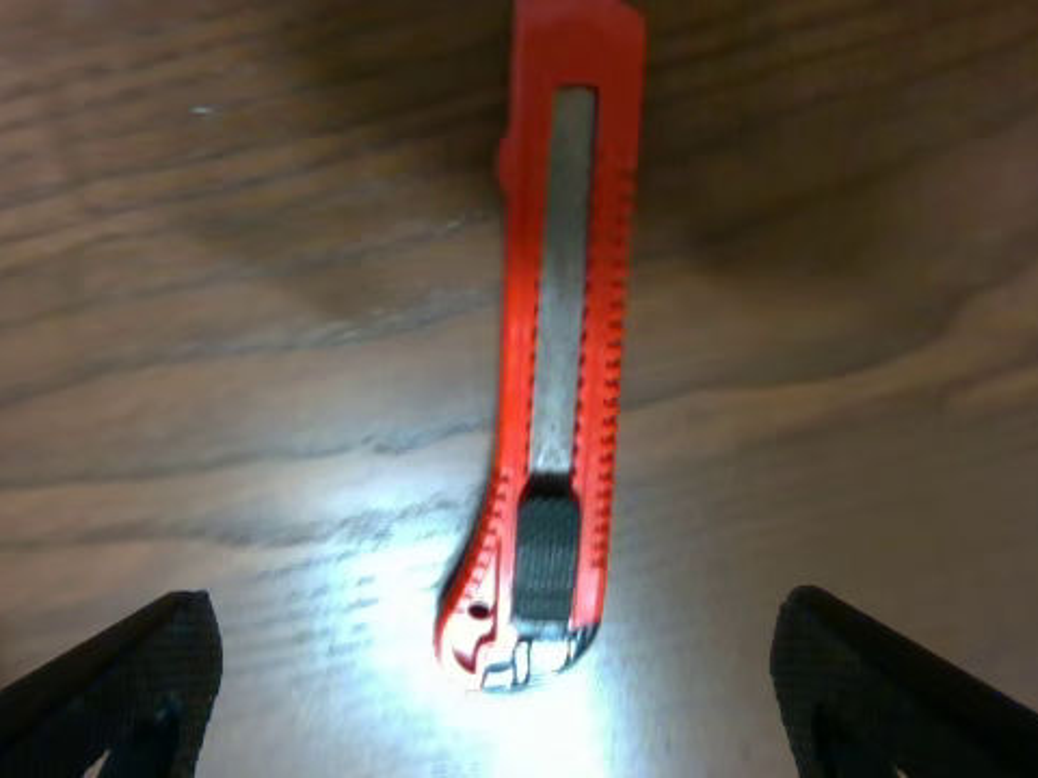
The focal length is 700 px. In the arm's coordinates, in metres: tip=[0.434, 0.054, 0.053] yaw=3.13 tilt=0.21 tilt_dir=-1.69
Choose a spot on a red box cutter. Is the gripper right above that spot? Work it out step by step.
Red box cutter: pixel (526, 586)
Where the gripper would land: (487, 490)
Gap right in the image ≈ 0.008 m
Gap up in the image ≈ -0.022 m
Image right, in the arm's axes = (cos(yaw), sin(yaw)) = (cos(3.13), sin(3.13)) = (-1.000, 0.012)
Image up, in the arm's axes = (-sin(yaw), cos(yaw)) = (-0.012, -1.000)
Move = gap right × image right + gap up × image up = 0.008 × (-1.000, 0.012) + (-0.022) × (-0.012, -1.000) = (-0.008, 0.022) m
New position = tip + move = (0.434, 0.054) + (-0.008, 0.022) = (0.426, 0.076) m
Length of the move = √((-0.008)² + 0.022²) = 0.023 m
Lined up (within 0.02 m)? 0.023 ≥ 0.02, so no
